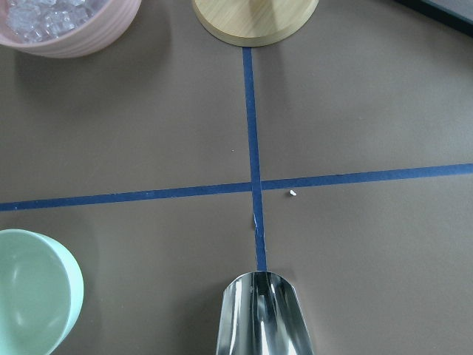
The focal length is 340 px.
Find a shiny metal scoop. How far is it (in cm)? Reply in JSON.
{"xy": [261, 321], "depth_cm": 33.1}
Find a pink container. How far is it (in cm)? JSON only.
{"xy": [109, 24], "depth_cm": 34.6}
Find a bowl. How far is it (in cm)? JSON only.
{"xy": [41, 282], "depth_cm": 38.5}
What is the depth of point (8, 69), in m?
0.424
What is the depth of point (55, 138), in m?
0.406
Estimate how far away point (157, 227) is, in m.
0.378
